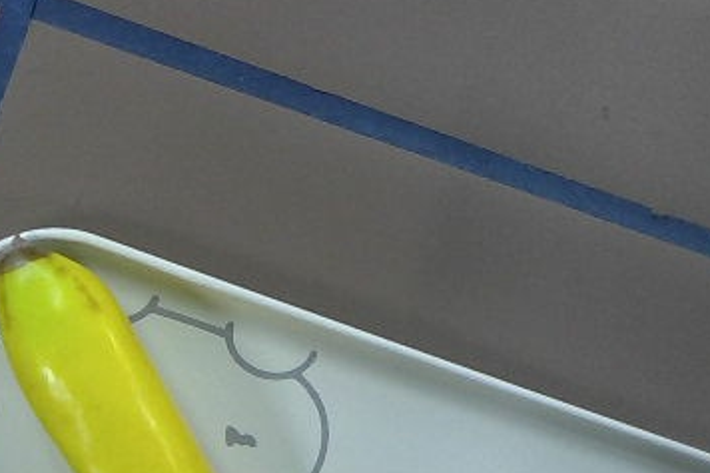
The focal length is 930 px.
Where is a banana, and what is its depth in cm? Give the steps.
Position in the image: (94, 388)
Edge pixels: (62, 452), (169, 399)
Size in pixels = √((169 − 62)² + (452 − 399)²) = 119 px
True size ≈ 3.2 cm
Distance from the camera = focal length × true size / size in pixels = 930 × 3.2 / 119 = 25.0 cm
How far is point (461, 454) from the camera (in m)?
0.312
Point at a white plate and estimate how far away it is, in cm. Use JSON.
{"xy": [385, 468], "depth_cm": 30.5}
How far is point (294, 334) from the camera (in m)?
0.301
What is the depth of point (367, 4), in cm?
32.1
